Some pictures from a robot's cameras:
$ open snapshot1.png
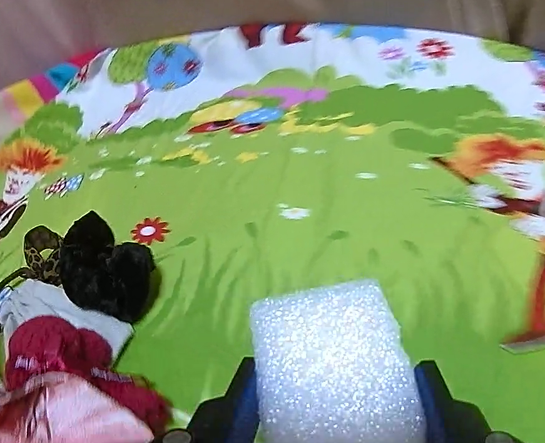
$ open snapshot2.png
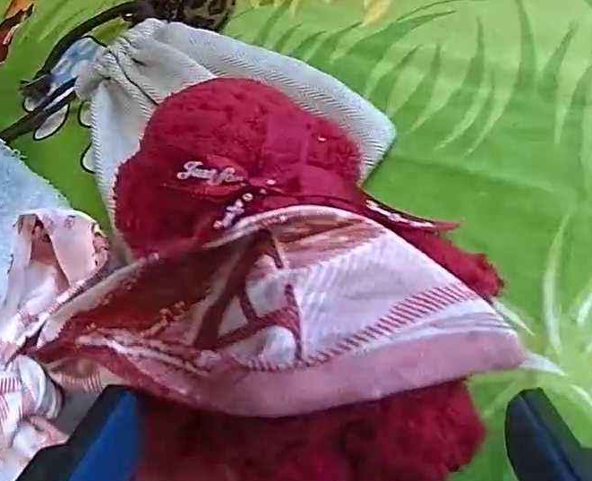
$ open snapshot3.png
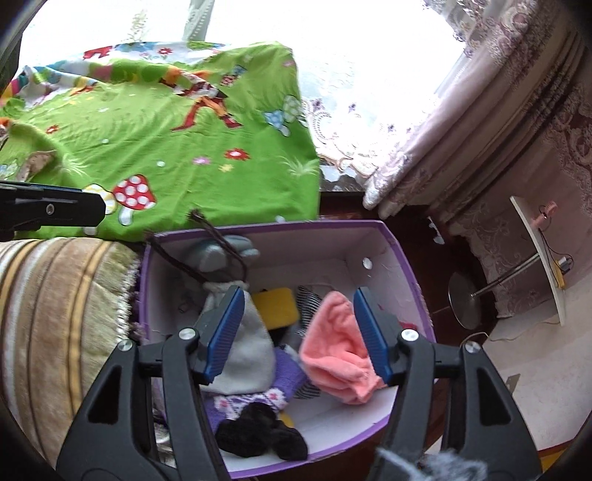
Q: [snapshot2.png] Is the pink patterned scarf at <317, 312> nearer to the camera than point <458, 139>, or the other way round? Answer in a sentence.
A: For point <458, 139> versus the pink patterned scarf at <317, 312>, closer to the camera is the pink patterned scarf at <317, 312>.
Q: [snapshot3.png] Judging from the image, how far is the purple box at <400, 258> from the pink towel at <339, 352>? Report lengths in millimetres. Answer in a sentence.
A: A straight line from the purple box at <400, 258> to the pink towel at <339, 352> would be 152 mm long.
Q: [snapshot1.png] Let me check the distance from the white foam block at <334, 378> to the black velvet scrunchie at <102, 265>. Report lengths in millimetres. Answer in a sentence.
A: The vector from the white foam block at <334, 378> to the black velvet scrunchie at <102, 265> has a length of 213 mm.
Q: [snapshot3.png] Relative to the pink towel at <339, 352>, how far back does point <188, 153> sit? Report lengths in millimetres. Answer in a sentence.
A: Subtracting the depth of the pink towel at <339, 352> from that of point <188, 153> gives 41 mm.
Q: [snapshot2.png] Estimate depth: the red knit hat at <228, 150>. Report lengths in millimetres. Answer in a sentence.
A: Measured from the camera, the red knit hat at <228, 150> is 136 mm away.
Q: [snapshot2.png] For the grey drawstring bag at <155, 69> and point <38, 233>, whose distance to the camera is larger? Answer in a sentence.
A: Measured from the camera, the farther of the grey drawstring bag at <155, 69> and point <38, 233> is the grey drawstring bag at <155, 69>.
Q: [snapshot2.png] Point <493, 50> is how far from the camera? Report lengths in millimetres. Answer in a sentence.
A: The z-distance from the camera to point <493, 50> is 208 mm.
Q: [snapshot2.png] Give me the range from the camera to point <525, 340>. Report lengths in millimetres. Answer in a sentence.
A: Point <525, 340> sits 158 mm from the camera.
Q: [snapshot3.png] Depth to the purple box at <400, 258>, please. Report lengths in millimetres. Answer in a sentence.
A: The camera sees the purple box at <400, 258> at a depth of 292 mm.
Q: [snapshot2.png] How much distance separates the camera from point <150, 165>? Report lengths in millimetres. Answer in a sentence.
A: Point <150, 165> sits 141 mm from the camera.
